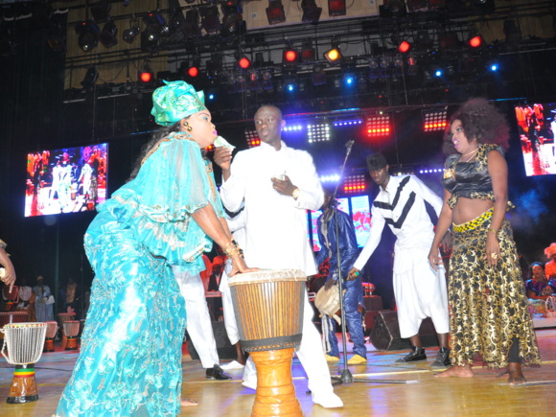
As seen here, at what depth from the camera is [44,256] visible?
1616cm

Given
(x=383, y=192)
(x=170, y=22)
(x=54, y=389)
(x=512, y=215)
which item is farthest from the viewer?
(x=512, y=215)

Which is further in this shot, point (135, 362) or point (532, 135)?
point (532, 135)

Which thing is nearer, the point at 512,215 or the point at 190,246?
the point at 190,246

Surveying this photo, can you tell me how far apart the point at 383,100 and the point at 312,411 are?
11042mm

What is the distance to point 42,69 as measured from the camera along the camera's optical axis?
15.3 meters

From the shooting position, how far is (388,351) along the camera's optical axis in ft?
22.6

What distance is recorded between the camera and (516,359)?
3.61 meters

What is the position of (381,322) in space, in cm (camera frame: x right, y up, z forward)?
(155, -171, 718)

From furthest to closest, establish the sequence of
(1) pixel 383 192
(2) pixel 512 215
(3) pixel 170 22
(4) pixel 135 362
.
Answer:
(2) pixel 512 215
(3) pixel 170 22
(1) pixel 383 192
(4) pixel 135 362

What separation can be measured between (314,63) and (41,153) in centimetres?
865

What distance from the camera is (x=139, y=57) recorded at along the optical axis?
13.4m

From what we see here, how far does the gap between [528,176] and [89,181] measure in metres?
12.5

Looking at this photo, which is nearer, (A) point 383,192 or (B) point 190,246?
(B) point 190,246

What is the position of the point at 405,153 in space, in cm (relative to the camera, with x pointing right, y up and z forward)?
(362, 155, 1352)

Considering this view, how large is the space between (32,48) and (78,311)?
28.5 feet

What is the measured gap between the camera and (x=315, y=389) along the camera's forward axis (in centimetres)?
313

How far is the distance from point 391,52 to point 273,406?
11066 mm

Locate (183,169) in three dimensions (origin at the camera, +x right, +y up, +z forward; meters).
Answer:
(-0.49, 0.20, 2.50)

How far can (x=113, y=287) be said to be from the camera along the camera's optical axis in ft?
7.83

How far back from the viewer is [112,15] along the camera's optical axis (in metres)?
13.8

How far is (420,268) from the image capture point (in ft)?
17.2

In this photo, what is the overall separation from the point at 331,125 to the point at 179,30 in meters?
4.57
